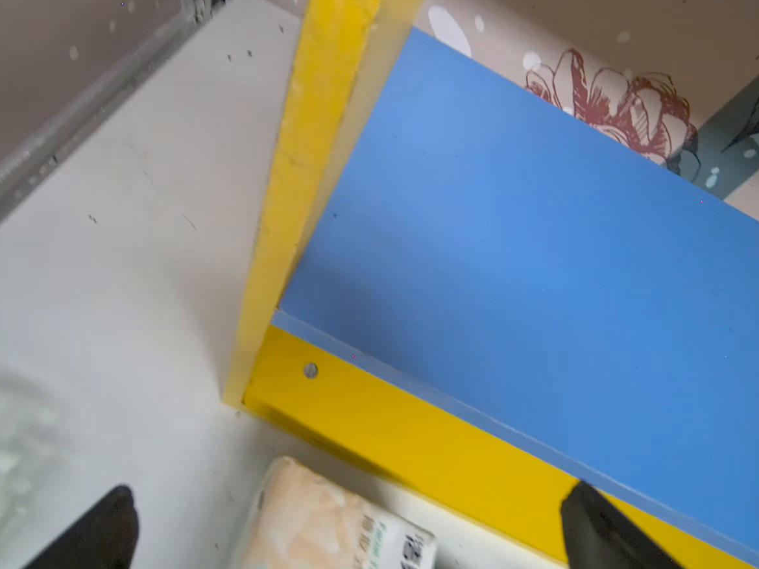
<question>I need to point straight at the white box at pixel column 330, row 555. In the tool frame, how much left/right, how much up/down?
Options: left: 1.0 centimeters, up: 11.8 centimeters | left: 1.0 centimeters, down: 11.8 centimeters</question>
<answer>left: 1.0 centimeters, down: 11.8 centimeters</answer>
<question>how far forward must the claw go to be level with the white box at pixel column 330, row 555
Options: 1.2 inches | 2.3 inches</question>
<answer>2.3 inches</answer>
